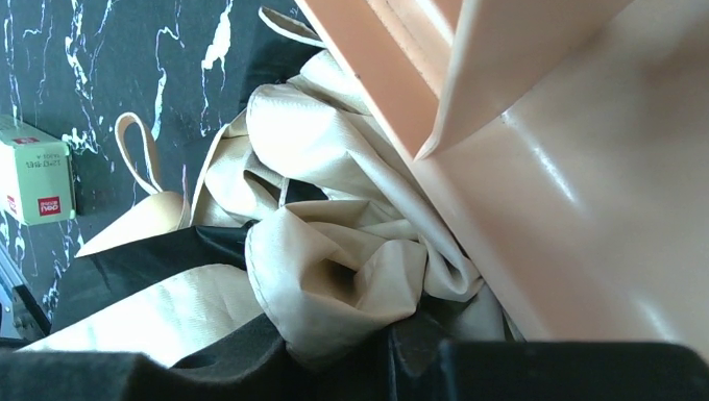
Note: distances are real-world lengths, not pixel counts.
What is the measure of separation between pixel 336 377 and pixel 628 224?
7.3 cm

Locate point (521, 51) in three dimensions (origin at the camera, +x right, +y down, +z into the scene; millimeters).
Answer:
(29, -25, 77)

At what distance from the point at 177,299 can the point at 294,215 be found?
0.171 ft

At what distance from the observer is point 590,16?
0.080 metres

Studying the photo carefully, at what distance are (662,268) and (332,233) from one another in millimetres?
72

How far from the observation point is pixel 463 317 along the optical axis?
0.106 meters

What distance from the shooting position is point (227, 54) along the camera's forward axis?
194mm

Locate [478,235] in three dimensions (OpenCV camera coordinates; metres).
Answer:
(0.026, 0.007, 0.093)

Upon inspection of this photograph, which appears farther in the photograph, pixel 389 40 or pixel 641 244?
pixel 389 40

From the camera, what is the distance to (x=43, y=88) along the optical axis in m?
0.326

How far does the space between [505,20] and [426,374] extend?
5.1 centimetres

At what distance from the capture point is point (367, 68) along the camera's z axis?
10.6cm

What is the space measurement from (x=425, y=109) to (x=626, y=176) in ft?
0.145

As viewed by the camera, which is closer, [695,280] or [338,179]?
[695,280]

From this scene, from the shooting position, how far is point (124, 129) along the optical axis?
0.836 feet

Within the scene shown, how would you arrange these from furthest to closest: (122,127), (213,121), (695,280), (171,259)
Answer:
(122,127) > (213,121) > (171,259) > (695,280)

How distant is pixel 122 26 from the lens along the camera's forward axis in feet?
0.795

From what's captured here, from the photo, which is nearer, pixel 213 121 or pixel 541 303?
pixel 541 303

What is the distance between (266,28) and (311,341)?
0.398 ft

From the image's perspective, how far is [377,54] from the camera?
0.356ft

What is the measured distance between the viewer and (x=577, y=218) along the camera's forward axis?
9.4cm

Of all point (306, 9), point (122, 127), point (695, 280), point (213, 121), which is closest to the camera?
point (695, 280)

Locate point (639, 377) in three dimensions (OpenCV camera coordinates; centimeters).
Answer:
(2.1, 1.3, 3.1)
